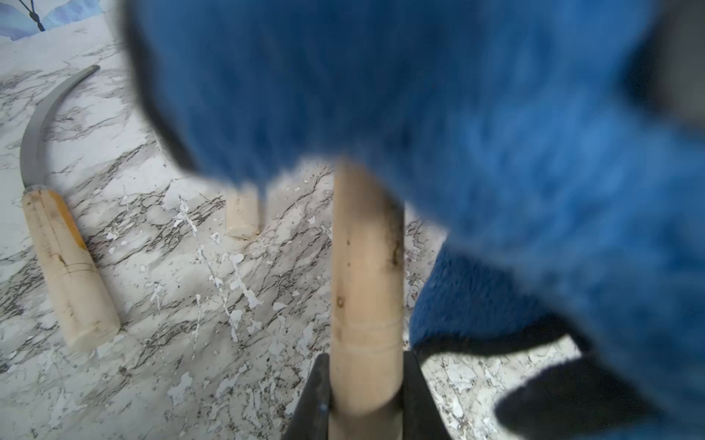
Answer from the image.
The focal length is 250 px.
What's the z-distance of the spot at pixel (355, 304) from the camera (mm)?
67

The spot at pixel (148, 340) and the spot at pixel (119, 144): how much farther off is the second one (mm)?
64

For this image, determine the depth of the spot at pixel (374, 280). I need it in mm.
67

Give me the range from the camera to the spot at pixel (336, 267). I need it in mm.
70

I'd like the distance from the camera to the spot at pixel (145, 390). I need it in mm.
155

